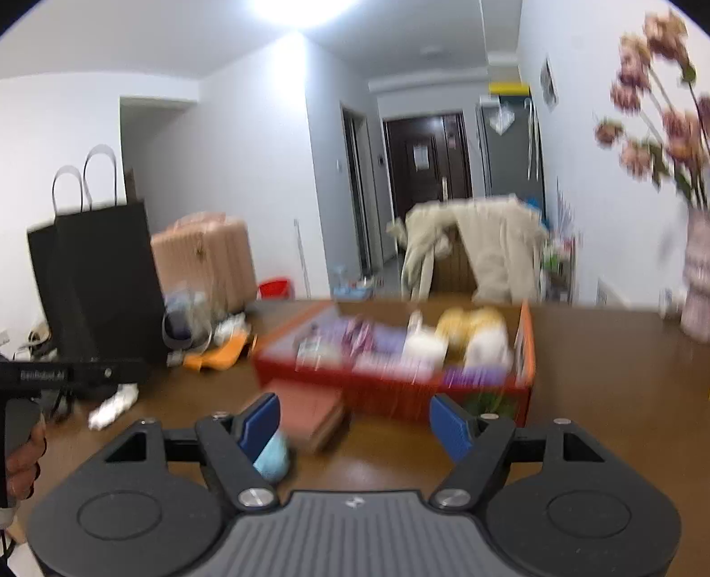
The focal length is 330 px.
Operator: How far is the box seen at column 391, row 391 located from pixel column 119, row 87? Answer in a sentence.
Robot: The box seen at column 391, row 391 and pixel column 119, row 87 are 3489 mm apart.
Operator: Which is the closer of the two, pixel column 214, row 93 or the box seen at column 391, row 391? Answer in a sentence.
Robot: In this photo, of pixel column 214, row 93 and the box seen at column 391, row 391, the one closer to the camera is the box seen at column 391, row 391.
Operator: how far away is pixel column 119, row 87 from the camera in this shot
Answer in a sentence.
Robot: The distance between the lens and pixel column 119, row 87 is 2099 mm.
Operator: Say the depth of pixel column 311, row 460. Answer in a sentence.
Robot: The z-distance from the camera to pixel column 311, row 460 is 299 mm.
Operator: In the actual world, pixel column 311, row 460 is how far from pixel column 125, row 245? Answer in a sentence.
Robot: Between pixel column 311, row 460 and pixel column 125, row 245, the distance is 525 mm.
